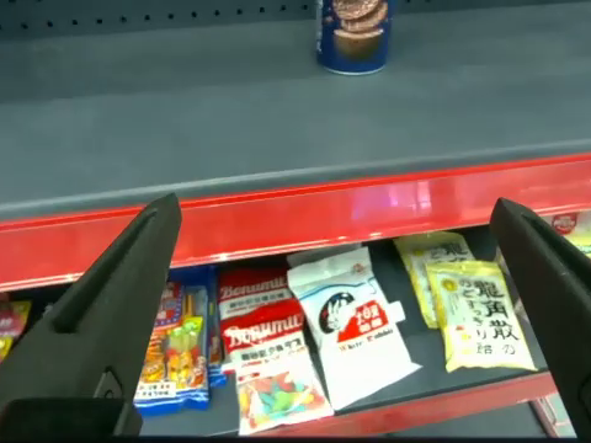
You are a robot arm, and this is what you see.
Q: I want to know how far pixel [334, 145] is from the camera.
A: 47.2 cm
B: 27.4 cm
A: B: 27.4 cm
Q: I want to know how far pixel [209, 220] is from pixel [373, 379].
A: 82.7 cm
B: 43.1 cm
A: B: 43.1 cm
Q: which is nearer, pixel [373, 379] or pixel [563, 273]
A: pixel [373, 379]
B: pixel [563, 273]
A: B: pixel [563, 273]
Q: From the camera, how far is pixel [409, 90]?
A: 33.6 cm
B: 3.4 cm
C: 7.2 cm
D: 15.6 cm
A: A: 33.6 cm
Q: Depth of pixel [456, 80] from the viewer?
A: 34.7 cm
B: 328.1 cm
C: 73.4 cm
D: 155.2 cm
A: A: 34.7 cm
